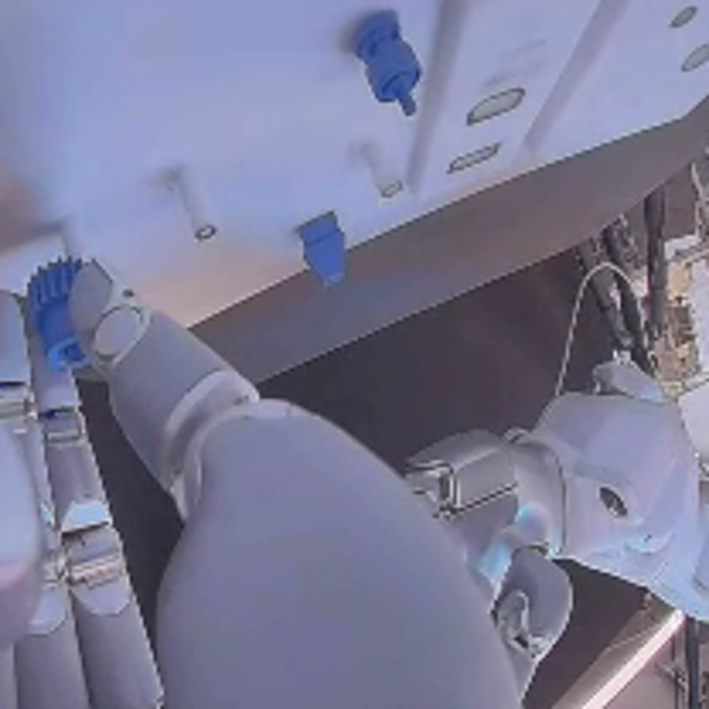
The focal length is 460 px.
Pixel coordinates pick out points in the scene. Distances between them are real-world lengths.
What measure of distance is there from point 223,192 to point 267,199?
0.087 ft

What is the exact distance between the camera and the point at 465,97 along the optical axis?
163 millimetres

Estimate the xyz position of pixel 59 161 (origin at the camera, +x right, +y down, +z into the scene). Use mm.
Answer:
(-74, -45, 102)

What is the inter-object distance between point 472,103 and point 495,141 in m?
0.05

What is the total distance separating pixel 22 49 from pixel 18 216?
2.20 inches

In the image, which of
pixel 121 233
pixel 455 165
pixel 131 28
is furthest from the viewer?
pixel 455 165

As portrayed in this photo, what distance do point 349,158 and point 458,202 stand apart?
125 millimetres

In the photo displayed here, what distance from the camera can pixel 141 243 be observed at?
0.17m

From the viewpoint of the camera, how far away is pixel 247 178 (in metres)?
0.16

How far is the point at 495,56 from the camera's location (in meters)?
0.15

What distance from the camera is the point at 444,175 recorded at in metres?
0.22

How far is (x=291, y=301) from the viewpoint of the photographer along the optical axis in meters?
0.35

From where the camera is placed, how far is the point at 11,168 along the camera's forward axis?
93mm

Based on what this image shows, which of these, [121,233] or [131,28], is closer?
[131,28]

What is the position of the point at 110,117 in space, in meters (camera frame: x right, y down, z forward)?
(-0.057, -0.051, 0.101)

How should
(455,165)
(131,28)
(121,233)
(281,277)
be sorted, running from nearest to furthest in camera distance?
(131,28) → (121,233) → (455,165) → (281,277)

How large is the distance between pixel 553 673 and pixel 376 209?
1512 millimetres

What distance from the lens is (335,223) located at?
8.90 inches

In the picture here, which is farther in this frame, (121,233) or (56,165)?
(121,233)

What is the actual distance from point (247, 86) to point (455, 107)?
8.1 centimetres

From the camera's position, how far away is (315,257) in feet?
0.73

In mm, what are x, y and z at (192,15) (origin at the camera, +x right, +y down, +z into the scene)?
(-30, -61, 89)

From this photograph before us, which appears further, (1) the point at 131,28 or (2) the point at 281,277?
(2) the point at 281,277
